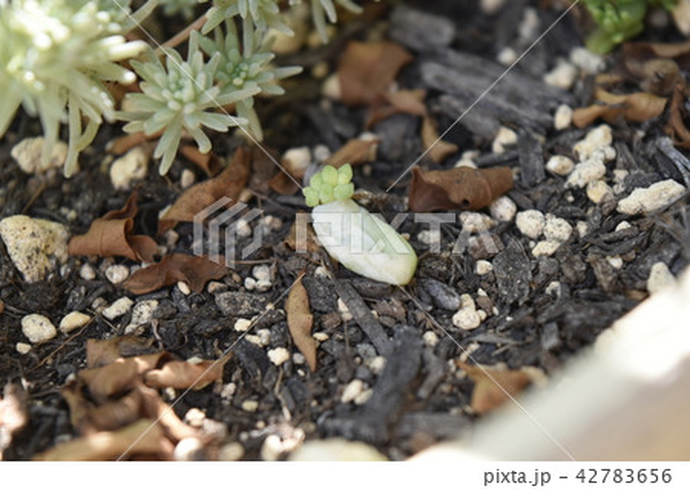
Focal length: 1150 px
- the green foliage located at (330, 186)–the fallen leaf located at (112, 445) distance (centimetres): 6.8
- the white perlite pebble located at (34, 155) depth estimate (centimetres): 26.4
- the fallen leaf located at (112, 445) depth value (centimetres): 20.7
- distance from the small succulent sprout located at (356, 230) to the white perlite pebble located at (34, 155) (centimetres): 8.1
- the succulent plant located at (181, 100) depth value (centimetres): 23.3
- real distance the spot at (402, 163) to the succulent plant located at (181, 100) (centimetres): 5.9
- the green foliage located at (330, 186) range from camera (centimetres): 23.5
